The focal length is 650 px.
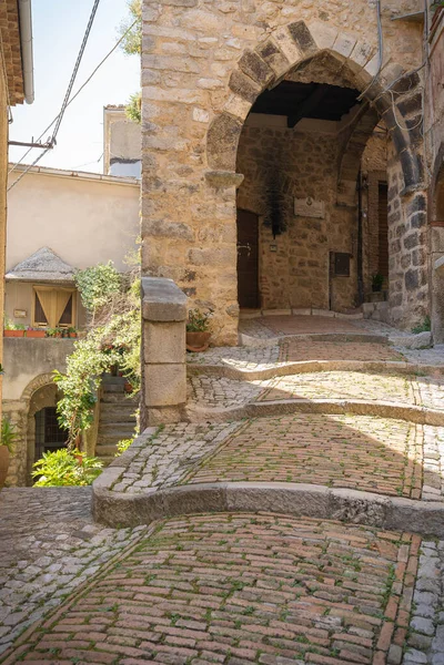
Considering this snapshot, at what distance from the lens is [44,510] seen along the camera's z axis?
4.43m

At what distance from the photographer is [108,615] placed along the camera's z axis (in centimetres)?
249

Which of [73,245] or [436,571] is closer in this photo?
[436,571]

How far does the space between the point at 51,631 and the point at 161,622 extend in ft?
1.40

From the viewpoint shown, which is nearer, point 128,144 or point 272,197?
point 272,197

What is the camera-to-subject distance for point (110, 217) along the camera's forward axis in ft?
53.0

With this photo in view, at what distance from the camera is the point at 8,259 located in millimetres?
15578

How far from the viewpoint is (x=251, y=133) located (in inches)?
509

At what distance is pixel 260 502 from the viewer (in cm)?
348

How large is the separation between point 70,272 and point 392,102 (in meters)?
8.81

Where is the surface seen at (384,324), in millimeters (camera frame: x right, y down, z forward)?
(2523, -129, 10016)

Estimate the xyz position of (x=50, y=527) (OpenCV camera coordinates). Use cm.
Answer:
(-106, 121, 399)

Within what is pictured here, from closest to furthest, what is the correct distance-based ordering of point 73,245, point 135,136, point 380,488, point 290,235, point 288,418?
point 380,488, point 288,418, point 290,235, point 73,245, point 135,136

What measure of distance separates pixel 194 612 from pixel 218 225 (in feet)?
21.3

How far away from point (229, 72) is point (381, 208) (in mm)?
6755

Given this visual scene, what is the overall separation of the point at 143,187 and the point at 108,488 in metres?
5.05

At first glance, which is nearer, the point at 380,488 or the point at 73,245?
the point at 380,488

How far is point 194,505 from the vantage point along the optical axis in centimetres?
367

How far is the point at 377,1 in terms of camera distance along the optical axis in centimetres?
910

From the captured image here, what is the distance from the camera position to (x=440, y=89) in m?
8.37

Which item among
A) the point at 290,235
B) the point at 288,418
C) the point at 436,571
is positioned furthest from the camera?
the point at 290,235

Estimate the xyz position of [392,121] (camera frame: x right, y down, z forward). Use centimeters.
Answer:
(245, -303, 927)

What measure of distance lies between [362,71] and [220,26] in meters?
2.10
